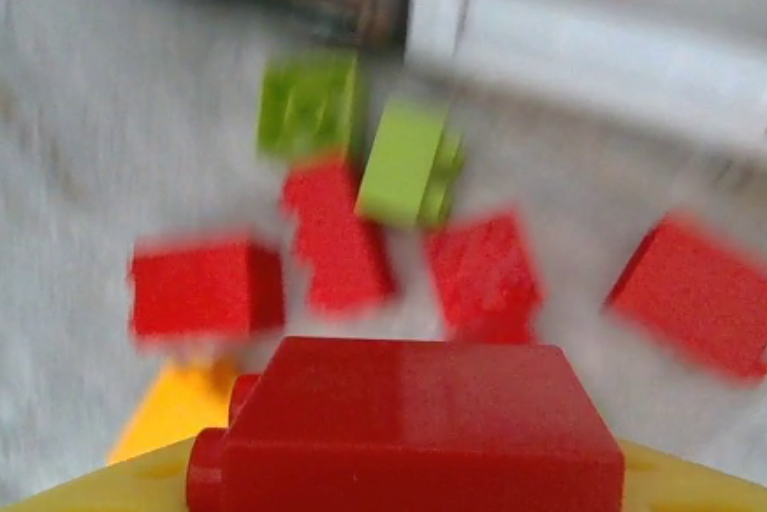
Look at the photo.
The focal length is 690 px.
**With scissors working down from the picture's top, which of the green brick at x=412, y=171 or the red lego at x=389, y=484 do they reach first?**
The green brick

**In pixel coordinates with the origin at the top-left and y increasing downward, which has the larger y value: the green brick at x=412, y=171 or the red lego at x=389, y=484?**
The red lego

